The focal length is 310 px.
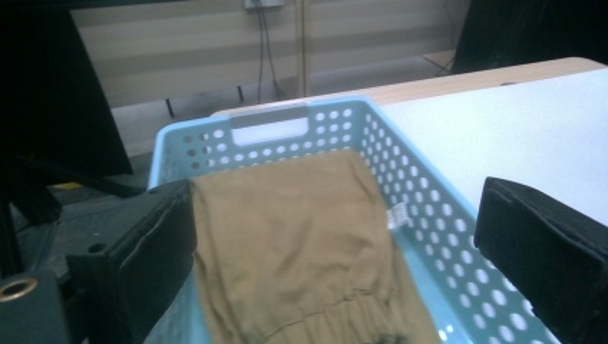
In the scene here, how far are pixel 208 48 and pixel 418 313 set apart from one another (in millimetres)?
1370

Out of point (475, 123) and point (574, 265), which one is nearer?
point (574, 265)

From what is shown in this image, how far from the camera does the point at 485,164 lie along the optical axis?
372 millimetres

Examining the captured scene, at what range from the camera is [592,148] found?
39.2cm

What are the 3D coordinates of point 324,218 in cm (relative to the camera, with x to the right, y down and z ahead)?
(1.8, 4.2, 28.2)

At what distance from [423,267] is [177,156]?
247 millimetres

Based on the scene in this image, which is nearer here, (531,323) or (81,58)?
(531,323)

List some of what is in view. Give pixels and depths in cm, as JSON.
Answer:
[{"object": "folded tan garment", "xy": [301, 244], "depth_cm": 25.6}, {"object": "basket", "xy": [422, 194], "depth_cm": 24.9}]

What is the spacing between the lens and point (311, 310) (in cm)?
21.4

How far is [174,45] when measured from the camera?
127.8 cm

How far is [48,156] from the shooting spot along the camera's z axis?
44.59 inches

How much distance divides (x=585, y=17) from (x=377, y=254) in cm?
154.3

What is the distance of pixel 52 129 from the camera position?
107.0 centimetres

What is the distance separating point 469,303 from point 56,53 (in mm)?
1196

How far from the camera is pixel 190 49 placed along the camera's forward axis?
1309mm

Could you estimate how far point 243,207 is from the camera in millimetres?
287

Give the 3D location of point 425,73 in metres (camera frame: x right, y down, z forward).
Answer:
(0.786, -0.641, 2.019)

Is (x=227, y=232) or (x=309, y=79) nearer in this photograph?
(x=227, y=232)
